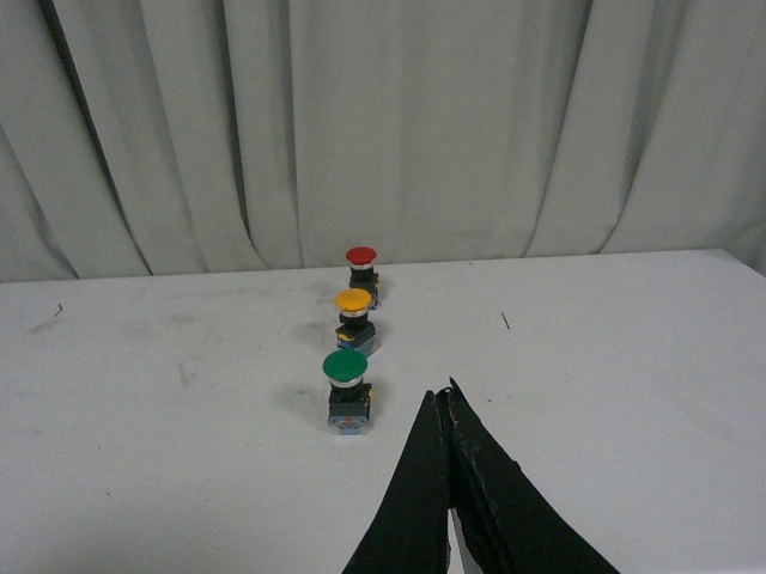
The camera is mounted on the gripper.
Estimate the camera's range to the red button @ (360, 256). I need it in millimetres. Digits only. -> 584
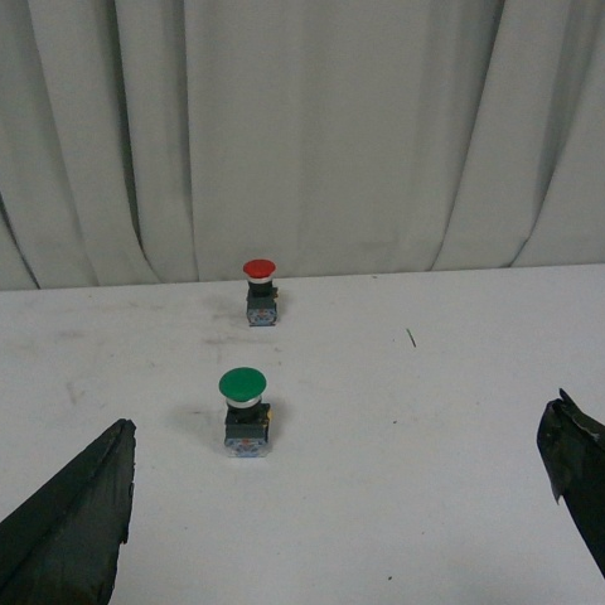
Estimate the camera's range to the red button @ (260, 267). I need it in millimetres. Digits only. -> 586
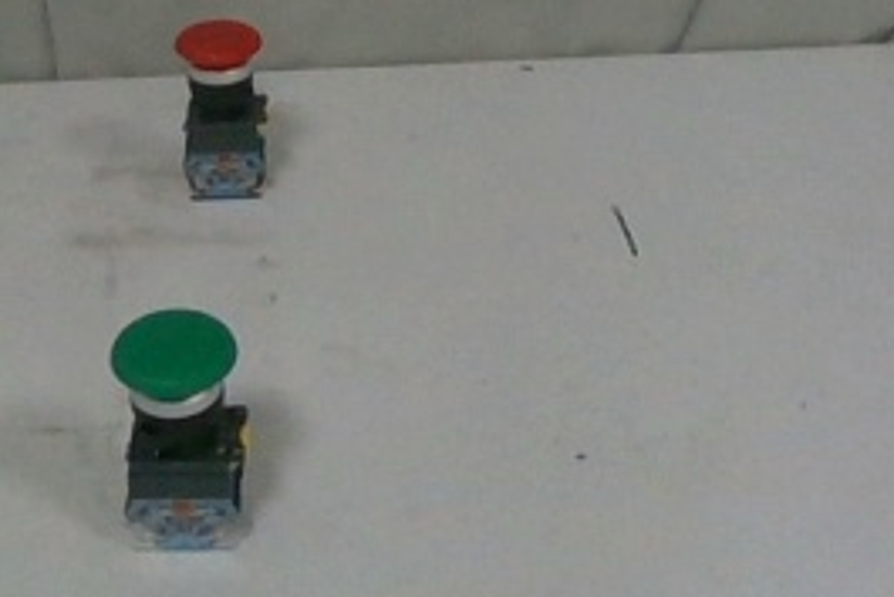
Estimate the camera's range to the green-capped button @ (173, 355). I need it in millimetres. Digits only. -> 400
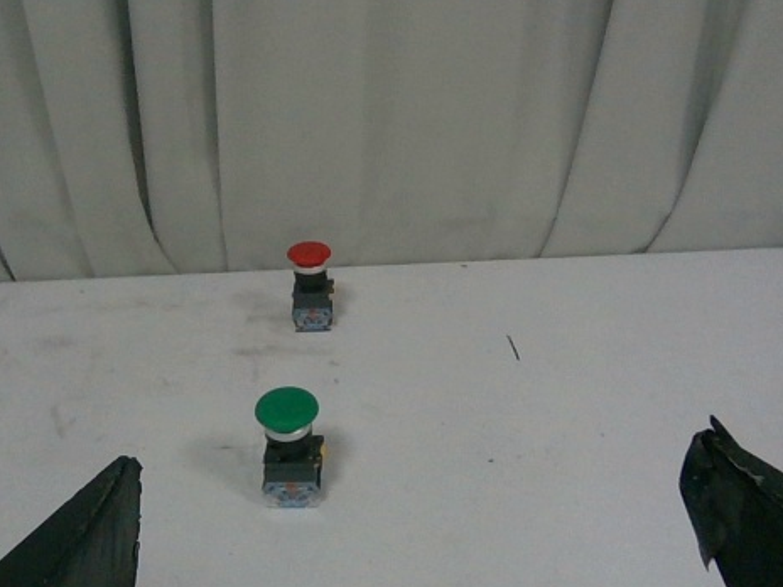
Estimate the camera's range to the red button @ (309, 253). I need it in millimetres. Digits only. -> 584
